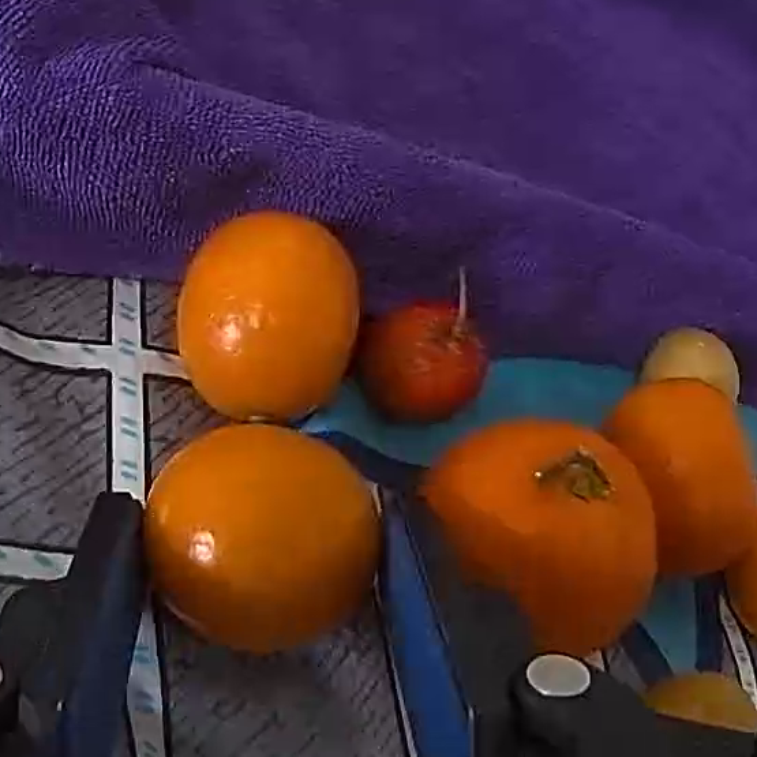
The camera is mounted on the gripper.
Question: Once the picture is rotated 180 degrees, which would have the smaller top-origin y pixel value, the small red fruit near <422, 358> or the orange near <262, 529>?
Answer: the orange

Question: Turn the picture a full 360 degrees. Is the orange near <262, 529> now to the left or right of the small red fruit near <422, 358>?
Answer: left

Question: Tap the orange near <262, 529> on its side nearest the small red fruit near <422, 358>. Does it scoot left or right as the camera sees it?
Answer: left

